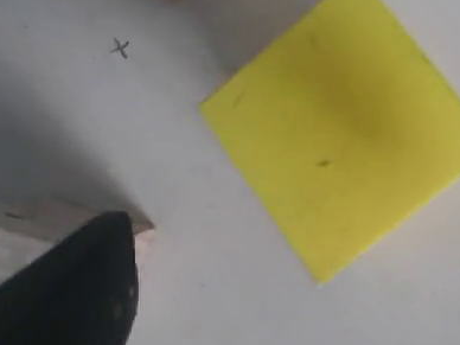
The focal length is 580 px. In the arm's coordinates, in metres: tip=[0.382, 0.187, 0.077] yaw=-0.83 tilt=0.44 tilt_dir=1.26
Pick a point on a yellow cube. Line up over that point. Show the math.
Yellow cube: pixel (345, 129)
Going straight down, the gripper lands at: (349, 218)
Error right in the image ≈ -0.002 m
Error up in the image ≈ 0.023 m
Image right, in the arm's axes = (cos(yaw), sin(yaw)) = (cos(-0.83), sin(-0.83)) = (0.675, -0.738)
Image up, in the arm's axes = (-sin(yaw), cos(yaw)) = (0.738, 0.675)
Move = error right · image right + error up · image up = -0.002 · (0.675, -0.738) + 0.023 · (0.738, 0.675) = (0.016, 0.017) m
New position = tip + move = (0.382, 0.187) + (0.016, 0.017) = (0.398, 0.204) m
Length of the move = √(0.016² + 0.017²) = 0.023 m
Lined up before the move (within 0.02 m)? 0.023 ≥ 0.02, so no
